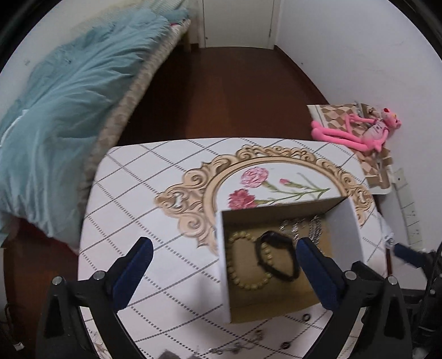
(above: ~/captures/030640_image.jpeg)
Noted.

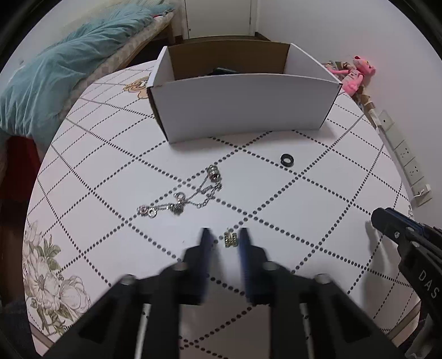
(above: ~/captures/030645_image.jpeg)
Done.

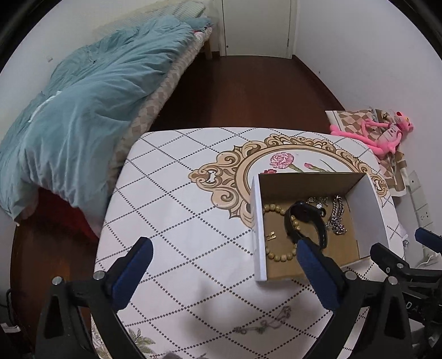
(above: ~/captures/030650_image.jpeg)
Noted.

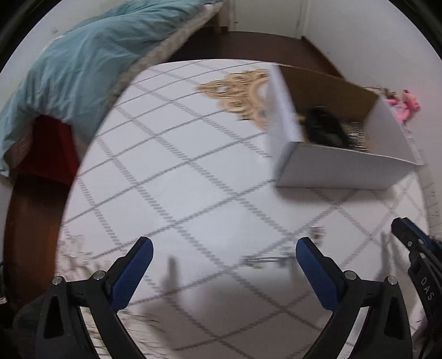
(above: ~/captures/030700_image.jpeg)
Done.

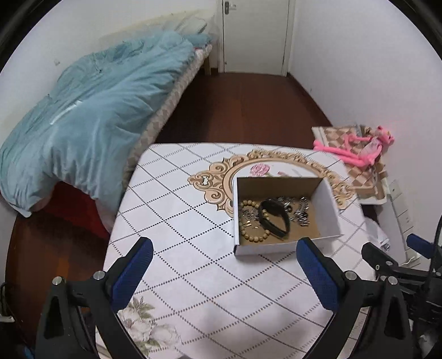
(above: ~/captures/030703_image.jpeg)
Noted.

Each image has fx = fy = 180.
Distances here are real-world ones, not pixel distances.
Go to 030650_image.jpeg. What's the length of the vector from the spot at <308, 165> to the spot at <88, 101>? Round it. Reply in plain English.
Estimated: 17 inches.

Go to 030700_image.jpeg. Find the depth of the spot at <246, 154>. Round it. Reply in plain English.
Depth: 7 inches.

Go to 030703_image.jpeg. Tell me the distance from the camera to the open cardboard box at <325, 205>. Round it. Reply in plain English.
Looks like 11 inches.

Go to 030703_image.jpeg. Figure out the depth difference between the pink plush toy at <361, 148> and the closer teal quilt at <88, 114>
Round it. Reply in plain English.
It's 16 inches deeper.

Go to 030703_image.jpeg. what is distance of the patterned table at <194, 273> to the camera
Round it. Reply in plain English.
That's 10 inches.

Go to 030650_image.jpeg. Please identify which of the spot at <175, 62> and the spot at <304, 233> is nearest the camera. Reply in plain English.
The spot at <304, 233> is the nearer one.

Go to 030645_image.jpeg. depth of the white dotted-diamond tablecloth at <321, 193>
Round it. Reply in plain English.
The camera is 6 inches from the white dotted-diamond tablecloth at <321, 193>.

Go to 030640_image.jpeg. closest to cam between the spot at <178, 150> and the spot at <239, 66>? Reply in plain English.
It's the spot at <178, 150>.

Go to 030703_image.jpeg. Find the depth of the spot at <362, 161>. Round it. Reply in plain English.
It's about 26 inches away.

